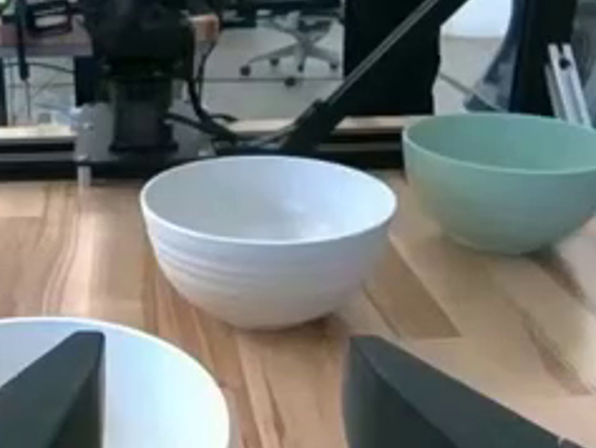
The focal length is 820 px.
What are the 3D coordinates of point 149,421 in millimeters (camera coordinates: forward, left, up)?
(327, 61, -81)

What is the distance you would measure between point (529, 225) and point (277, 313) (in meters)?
0.21

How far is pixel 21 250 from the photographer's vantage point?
1.912ft

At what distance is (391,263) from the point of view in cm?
59.7

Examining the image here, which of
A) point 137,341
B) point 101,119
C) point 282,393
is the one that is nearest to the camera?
point 137,341

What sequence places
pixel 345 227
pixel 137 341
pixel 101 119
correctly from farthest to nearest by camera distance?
pixel 101 119
pixel 345 227
pixel 137 341

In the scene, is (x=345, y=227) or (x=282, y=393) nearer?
(x=282, y=393)

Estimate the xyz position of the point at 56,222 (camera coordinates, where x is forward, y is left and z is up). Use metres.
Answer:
(0.633, 0.194, 0.001)

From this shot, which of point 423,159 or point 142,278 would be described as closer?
point 142,278

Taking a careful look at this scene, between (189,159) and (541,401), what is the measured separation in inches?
15.75

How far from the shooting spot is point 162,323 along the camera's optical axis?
1.622ft

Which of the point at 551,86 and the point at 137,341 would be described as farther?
the point at 551,86

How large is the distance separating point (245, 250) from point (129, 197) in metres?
0.29

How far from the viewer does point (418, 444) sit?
0.279ft

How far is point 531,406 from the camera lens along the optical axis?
439mm

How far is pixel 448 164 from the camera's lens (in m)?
0.58

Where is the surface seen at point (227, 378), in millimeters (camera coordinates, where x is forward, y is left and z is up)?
(442, 39, -84)

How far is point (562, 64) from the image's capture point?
0.77 m

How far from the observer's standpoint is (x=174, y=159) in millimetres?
737

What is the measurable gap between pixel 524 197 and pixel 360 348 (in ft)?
1.60

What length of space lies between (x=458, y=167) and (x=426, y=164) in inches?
1.09

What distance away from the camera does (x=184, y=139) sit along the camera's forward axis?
2.537ft

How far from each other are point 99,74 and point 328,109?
214mm
